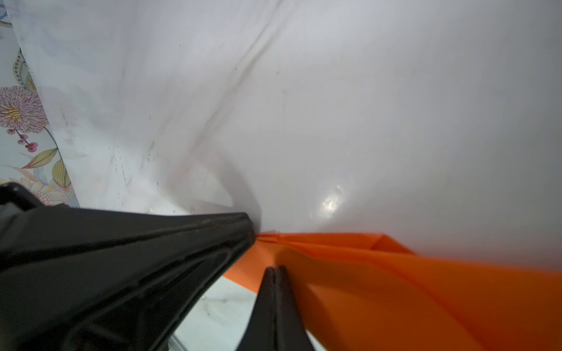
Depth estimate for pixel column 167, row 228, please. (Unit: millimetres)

77 millimetres.

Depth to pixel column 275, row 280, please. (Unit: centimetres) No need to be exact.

8 centimetres.

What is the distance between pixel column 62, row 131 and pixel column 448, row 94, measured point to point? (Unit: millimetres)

507 millimetres.

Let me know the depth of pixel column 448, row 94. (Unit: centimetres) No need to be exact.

5 centimetres.

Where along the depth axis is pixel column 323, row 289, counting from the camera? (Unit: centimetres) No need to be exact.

8 centimetres.

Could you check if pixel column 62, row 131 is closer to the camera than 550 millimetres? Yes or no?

Yes.

